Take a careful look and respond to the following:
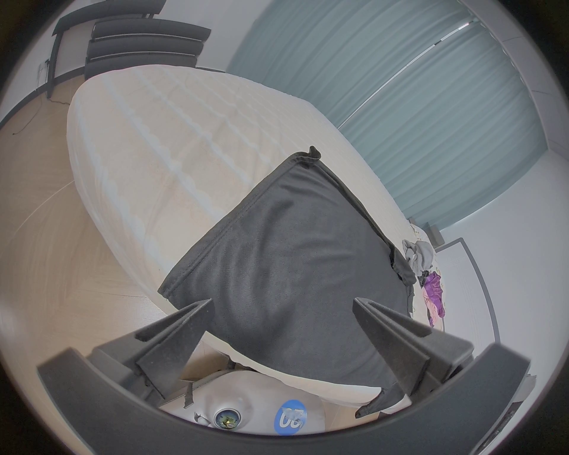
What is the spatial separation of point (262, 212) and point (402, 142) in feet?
5.655

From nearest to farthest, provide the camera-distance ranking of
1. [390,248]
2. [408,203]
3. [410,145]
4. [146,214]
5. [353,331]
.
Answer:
[146,214], [353,331], [390,248], [410,145], [408,203]

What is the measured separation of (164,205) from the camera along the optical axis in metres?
0.135

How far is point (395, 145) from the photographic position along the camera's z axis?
1.195 meters

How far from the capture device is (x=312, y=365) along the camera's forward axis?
0.142 metres

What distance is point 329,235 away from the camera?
0.273 m

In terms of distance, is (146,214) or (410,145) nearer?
(146,214)

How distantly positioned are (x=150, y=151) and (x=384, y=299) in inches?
19.74

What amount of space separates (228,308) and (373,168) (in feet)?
5.854

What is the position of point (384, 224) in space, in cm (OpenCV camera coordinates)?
(41.8, -1.4, 56.7)

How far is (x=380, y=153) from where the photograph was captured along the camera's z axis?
1.309 metres

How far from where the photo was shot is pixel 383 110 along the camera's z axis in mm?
1062

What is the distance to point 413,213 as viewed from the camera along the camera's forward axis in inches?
58.48

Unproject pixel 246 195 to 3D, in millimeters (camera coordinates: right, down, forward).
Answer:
(-51, -44, 206)

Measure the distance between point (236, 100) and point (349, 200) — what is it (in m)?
0.413

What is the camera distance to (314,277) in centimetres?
20.4

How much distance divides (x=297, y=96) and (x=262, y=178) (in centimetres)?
170.1

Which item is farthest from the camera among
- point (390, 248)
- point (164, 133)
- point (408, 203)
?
point (408, 203)

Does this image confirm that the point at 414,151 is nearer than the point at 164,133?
No

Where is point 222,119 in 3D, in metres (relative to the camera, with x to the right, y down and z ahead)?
(-0.119, -0.210, 0.250)

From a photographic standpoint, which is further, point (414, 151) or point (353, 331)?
point (414, 151)

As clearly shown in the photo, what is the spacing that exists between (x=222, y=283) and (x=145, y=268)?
8.1 cm

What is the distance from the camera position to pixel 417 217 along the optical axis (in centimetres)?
149.5
